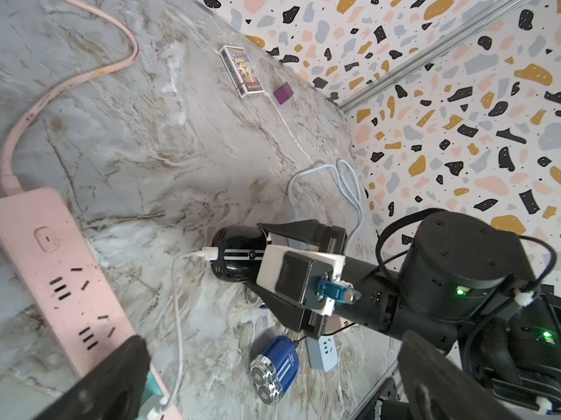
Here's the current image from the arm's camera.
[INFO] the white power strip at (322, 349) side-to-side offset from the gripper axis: 8 centimetres right.
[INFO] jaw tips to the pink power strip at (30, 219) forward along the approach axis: 10 centimetres.
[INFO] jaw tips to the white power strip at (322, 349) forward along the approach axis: 19 centimetres.
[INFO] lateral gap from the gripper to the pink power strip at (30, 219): 18 centimetres left.
